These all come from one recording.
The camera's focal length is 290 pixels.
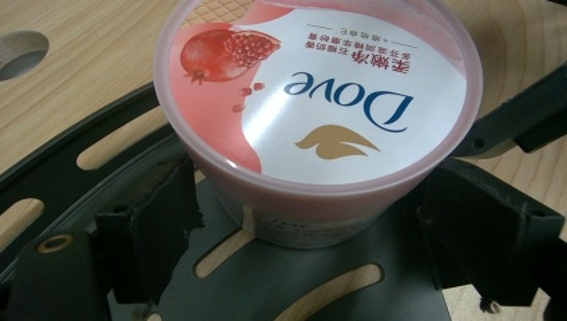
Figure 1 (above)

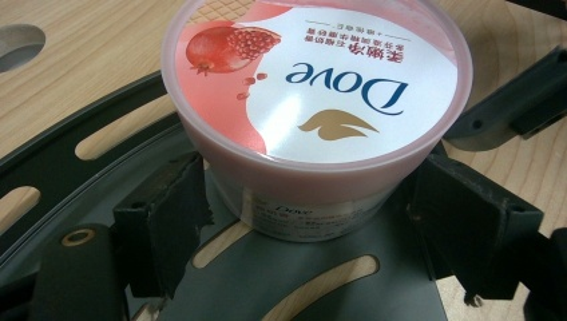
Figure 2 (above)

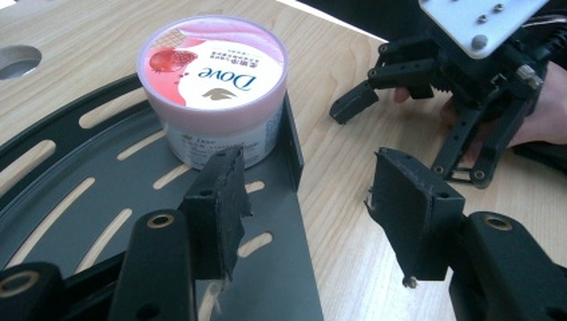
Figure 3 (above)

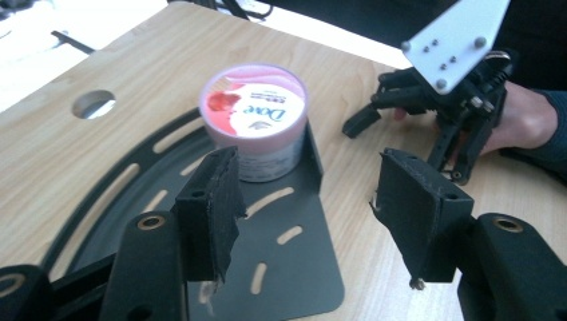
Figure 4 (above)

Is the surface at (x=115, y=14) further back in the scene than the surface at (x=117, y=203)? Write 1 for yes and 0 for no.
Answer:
1
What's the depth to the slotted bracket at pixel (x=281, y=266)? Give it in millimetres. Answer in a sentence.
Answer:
The slotted bracket at pixel (x=281, y=266) appears at a camera distance of 242 mm.
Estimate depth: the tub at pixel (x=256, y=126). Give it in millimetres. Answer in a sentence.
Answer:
Seen from the camera, the tub at pixel (x=256, y=126) lies at a depth of 238 mm.
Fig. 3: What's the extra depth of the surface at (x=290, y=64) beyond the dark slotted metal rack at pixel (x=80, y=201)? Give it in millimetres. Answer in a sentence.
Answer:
Along the optical axis, the surface at (x=290, y=64) is offset behind the dark slotted metal rack at pixel (x=80, y=201) by 101 mm.
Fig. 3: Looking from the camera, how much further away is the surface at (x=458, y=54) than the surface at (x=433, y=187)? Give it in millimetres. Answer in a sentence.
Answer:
The surface at (x=458, y=54) sits deeper in the scene than the surface at (x=433, y=187), by 113 mm.
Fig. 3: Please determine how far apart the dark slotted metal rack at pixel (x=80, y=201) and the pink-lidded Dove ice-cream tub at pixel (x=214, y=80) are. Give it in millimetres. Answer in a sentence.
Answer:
The dark slotted metal rack at pixel (x=80, y=201) and the pink-lidded Dove ice-cream tub at pixel (x=214, y=80) are 128 mm apart.
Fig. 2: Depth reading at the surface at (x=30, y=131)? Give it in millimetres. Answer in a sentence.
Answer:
The distance from the camera to the surface at (x=30, y=131) is 164 mm.
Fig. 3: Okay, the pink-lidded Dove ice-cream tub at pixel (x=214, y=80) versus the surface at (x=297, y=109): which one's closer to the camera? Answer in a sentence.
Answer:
Of the surface at (x=297, y=109) and the pink-lidded Dove ice-cream tub at pixel (x=214, y=80), the one nearer the lens is the pink-lidded Dove ice-cream tub at pixel (x=214, y=80).
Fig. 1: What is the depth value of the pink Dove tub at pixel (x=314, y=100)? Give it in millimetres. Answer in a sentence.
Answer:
The pink Dove tub at pixel (x=314, y=100) is at a depth of 80 mm.
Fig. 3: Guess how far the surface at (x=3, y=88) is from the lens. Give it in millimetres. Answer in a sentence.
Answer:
The surface at (x=3, y=88) sits 252 mm from the camera.
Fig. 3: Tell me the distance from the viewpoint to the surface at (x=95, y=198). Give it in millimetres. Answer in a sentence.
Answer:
The distance between the lens and the surface at (x=95, y=198) is 203 mm.
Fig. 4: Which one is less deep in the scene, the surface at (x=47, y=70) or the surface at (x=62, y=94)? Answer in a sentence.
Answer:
Of the surface at (x=47, y=70) and the surface at (x=62, y=94), nearest the camera position is the surface at (x=62, y=94).
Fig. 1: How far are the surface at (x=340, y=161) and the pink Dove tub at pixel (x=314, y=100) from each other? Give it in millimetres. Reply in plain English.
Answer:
Straight-line distance, the surface at (x=340, y=161) to the pink Dove tub at pixel (x=314, y=100): 19 mm.
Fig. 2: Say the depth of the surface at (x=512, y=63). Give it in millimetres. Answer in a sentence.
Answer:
Measured from the camera, the surface at (x=512, y=63) is 190 mm away.
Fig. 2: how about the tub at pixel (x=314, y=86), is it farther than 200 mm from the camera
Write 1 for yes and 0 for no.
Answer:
0
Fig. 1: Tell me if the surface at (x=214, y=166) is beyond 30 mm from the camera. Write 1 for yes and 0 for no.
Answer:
1
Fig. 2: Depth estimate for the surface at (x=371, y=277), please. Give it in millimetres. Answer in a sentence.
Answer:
The picture puts the surface at (x=371, y=277) at a depth of 124 mm.
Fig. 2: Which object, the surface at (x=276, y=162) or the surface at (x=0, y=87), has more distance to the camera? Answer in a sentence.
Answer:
Of the two, the surface at (x=276, y=162) and the surface at (x=0, y=87), the farther is the surface at (x=0, y=87).
